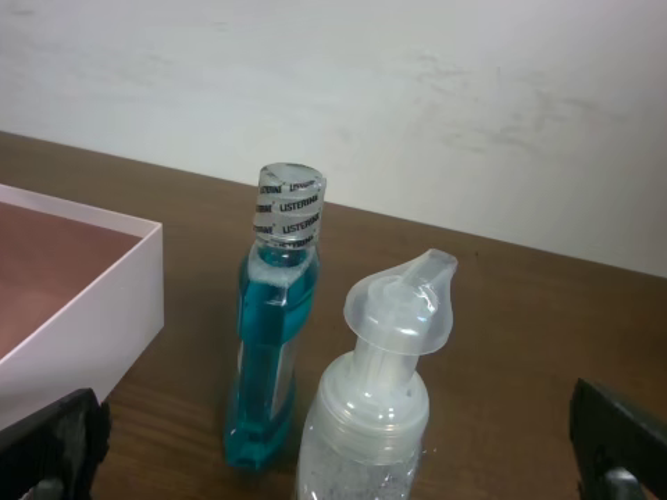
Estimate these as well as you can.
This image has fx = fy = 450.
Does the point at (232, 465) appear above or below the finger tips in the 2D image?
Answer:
Below.
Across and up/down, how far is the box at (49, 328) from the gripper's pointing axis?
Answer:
131 millimetres left, 55 millimetres down.
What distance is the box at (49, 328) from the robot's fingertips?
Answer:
179 millimetres.
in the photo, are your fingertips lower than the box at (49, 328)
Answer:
Yes.
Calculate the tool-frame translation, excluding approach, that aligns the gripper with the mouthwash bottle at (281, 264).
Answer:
18 millimetres left, 23 millimetres down.
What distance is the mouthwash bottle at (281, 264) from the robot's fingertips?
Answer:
119 millimetres.
